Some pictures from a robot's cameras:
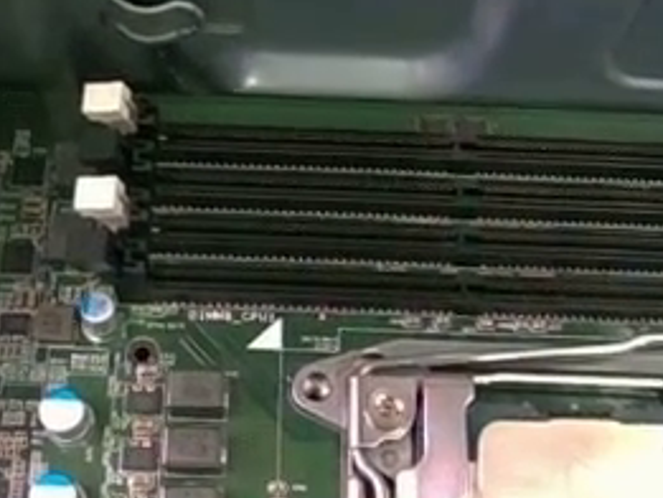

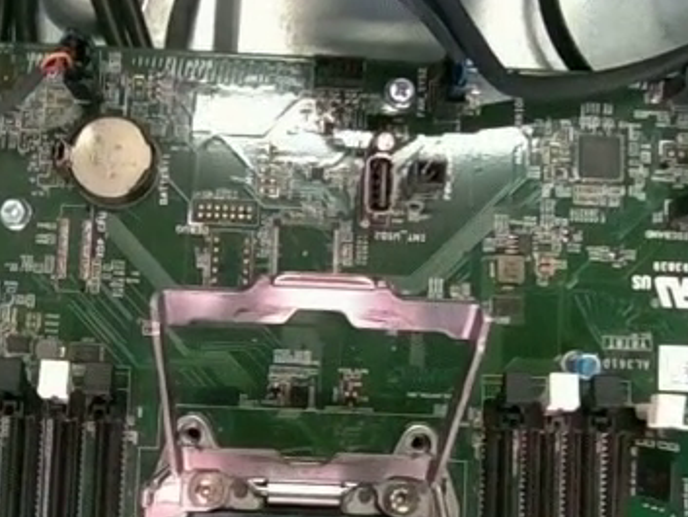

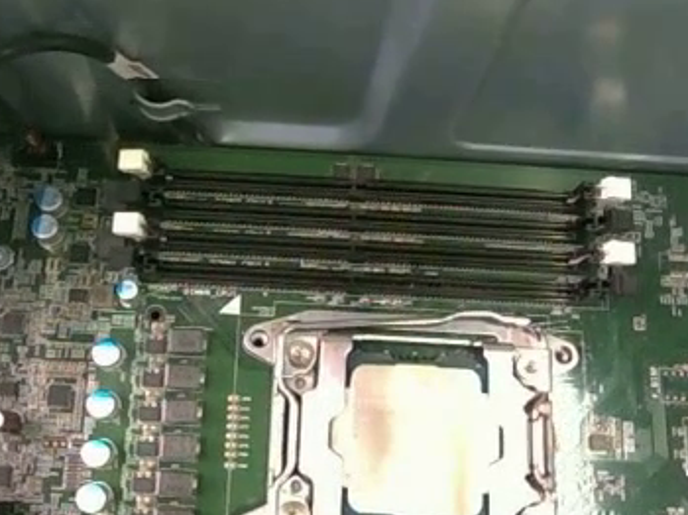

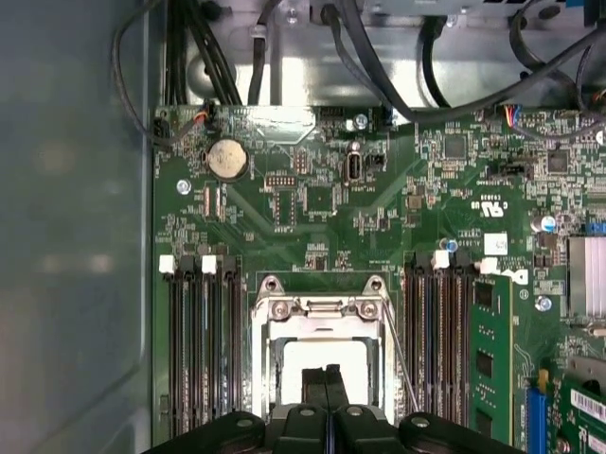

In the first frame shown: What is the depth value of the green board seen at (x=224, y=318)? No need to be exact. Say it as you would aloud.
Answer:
nineteen centimetres
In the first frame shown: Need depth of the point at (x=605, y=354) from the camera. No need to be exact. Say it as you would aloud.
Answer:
nineteen centimetres
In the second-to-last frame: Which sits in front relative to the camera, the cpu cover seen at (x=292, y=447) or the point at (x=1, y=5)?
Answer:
the point at (x=1, y=5)
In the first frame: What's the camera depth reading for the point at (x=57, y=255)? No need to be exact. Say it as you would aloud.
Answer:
nineteen centimetres
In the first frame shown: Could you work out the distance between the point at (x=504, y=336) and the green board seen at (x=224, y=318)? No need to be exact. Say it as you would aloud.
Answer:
five centimetres
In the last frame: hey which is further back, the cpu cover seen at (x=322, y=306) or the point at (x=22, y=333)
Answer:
the cpu cover seen at (x=322, y=306)
